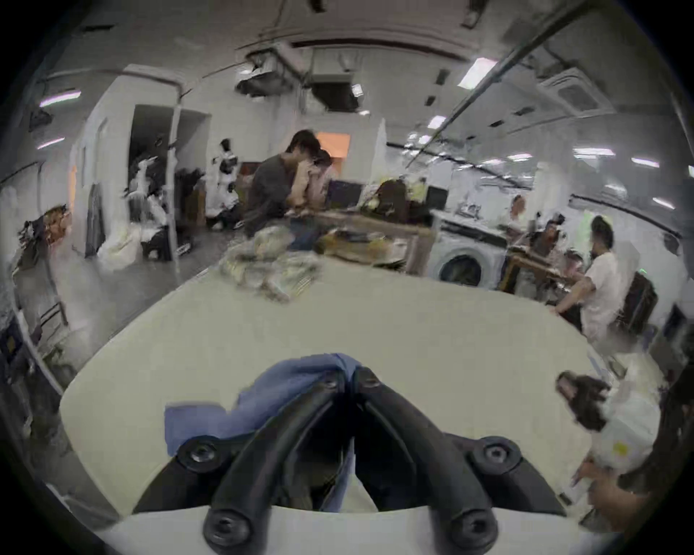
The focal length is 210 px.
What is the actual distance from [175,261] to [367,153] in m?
5.76

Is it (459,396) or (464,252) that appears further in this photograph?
(464,252)

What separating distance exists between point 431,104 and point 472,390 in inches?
322.66

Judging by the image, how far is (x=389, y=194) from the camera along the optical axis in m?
1.24

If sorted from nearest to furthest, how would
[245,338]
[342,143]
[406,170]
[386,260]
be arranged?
1. [245,338]
2. [386,260]
3. [342,143]
4. [406,170]

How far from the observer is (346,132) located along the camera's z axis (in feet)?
16.25

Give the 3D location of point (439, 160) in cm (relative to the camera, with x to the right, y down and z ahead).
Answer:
(333.2, -427.6, 620.6)

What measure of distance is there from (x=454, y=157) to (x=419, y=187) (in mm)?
1837

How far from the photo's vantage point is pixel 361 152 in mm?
5206

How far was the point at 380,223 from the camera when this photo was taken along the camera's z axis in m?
1.29

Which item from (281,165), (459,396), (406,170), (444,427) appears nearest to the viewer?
(444,427)

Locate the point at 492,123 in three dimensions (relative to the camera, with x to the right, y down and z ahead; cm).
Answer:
(547.4, -586.0, 501.5)

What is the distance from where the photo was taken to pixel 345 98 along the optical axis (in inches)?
146.23

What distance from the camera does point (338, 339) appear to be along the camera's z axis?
0.53 metres

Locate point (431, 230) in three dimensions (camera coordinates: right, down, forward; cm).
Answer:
(59.0, -33.4, 133.9)

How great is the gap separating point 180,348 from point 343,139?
20.586 ft

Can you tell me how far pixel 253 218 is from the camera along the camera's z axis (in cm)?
134.7

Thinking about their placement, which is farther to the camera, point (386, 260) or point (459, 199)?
point (459, 199)

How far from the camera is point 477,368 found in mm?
461

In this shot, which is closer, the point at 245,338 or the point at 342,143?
the point at 245,338

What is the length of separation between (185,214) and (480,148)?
369.55 inches

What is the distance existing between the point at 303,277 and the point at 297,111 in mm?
6154

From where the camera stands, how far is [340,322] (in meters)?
0.60
